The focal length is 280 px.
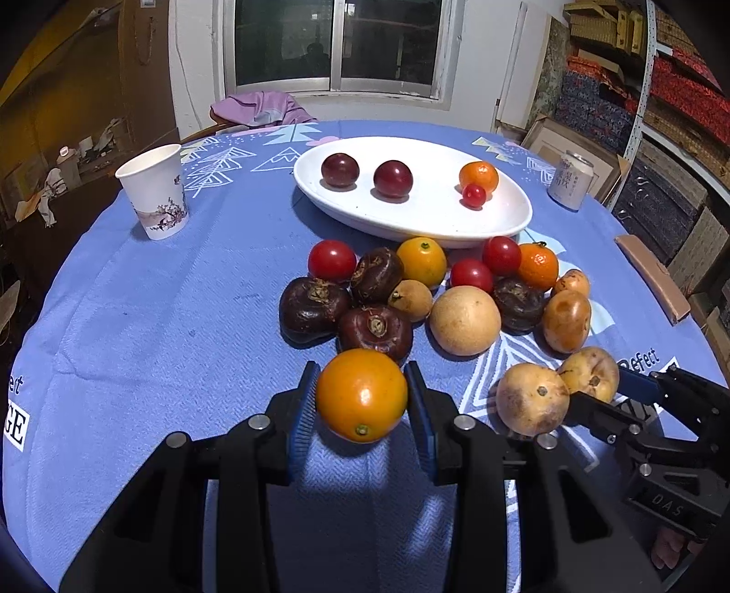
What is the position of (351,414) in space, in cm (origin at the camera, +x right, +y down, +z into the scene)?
(-0.3, 4.0, 9.3)

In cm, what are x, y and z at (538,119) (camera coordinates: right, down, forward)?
(98.8, -100.8, 108.5)

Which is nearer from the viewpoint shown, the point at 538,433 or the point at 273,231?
the point at 538,433

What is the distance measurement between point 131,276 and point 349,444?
0.749ft

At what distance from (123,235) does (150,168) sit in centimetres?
11.2

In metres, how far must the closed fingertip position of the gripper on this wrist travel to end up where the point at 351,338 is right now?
0.02

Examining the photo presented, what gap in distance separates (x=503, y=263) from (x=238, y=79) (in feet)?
5.08

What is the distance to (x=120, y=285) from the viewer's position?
0.590 feet

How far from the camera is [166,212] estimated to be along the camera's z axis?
21.6 centimetres

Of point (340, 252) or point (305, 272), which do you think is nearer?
point (340, 252)

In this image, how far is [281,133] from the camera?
17.56 inches

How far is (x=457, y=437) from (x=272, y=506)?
94 mm

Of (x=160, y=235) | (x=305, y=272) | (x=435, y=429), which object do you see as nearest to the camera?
(x=435, y=429)

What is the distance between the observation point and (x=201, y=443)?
0.07 meters

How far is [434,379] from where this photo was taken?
15.4 cm

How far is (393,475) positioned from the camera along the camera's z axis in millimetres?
116

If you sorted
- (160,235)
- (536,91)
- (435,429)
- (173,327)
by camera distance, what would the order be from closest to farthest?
(435,429)
(173,327)
(160,235)
(536,91)

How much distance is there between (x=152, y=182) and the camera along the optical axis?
185 mm

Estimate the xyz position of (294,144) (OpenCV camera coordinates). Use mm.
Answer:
(-109, -258, 406)

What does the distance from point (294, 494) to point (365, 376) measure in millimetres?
72

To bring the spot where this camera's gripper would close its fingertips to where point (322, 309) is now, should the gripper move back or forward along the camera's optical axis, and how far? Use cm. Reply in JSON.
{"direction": "forward", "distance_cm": 2.8}

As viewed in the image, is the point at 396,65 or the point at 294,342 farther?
the point at 396,65

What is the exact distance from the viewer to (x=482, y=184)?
272mm

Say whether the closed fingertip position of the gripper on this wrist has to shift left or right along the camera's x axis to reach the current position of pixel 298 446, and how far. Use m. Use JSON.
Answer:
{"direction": "left", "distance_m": 0.019}

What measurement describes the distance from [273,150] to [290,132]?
9.1 cm

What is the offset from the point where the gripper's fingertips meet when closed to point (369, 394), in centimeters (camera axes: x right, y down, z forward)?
(0.3, -0.2, -3.6)

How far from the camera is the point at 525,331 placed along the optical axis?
180 millimetres
